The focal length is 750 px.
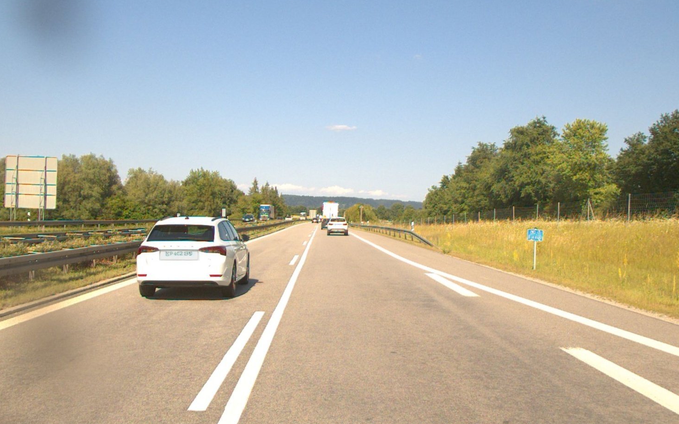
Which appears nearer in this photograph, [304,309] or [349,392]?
[349,392]

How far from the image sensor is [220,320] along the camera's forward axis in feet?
35.7

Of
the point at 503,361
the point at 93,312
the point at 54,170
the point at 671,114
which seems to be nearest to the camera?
the point at 503,361

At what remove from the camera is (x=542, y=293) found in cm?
1548

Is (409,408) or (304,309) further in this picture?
(304,309)

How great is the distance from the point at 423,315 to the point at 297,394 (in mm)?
5657

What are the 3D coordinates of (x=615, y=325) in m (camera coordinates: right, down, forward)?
(3.99, 1.58, 10.89)

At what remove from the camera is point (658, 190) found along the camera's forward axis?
70693 millimetres

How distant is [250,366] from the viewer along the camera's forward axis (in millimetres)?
7621

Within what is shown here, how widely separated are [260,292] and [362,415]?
9.46 metres

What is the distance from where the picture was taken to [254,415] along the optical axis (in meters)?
5.79

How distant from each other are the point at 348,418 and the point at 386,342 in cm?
344

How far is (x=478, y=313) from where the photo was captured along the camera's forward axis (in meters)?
12.2

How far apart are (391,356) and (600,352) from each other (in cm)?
252

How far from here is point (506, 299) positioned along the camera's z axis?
14.3 metres

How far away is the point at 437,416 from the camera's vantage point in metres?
5.78

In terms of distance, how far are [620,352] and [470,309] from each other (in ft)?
13.0

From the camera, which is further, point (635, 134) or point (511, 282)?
point (635, 134)

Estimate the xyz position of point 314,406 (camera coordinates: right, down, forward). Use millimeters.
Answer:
(-200, 1499, 6026)

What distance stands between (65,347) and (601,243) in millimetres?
23844

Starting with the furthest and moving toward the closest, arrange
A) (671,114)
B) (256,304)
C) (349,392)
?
(671,114)
(256,304)
(349,392)

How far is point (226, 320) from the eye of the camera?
10907mm

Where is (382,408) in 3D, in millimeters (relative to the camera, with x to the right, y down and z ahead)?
(346, 1509, 6008)
